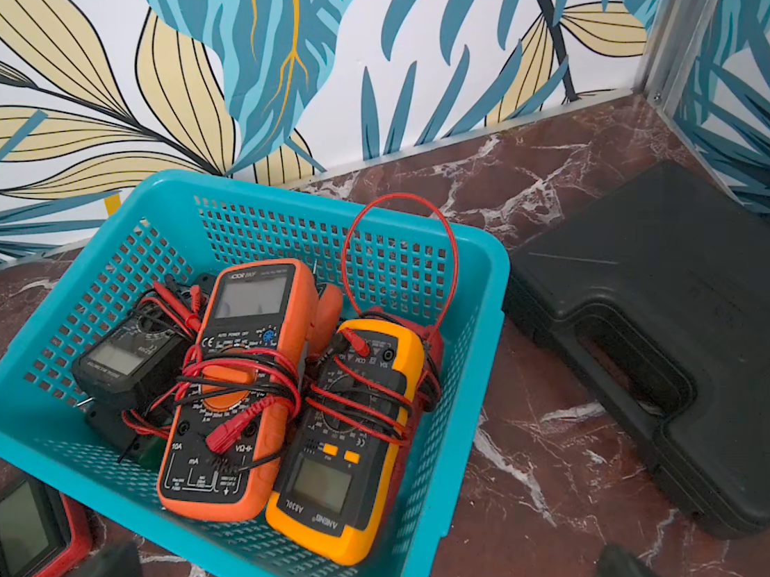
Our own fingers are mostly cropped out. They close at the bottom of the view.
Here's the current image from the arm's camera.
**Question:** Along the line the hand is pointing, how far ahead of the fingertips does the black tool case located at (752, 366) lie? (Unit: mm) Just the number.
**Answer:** 202

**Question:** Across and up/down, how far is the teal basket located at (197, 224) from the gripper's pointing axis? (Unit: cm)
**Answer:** left: 16.9 / down: 6.0

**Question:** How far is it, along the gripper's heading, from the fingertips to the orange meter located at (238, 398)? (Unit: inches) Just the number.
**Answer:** 7.4

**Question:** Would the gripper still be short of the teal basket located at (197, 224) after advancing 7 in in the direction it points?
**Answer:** Yep

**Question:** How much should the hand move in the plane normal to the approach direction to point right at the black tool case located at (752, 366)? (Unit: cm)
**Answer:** right: 26.2 / down: 8.8

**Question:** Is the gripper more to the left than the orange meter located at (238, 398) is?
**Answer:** Nope

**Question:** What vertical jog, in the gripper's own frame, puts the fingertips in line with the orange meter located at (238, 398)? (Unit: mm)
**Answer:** down: 104

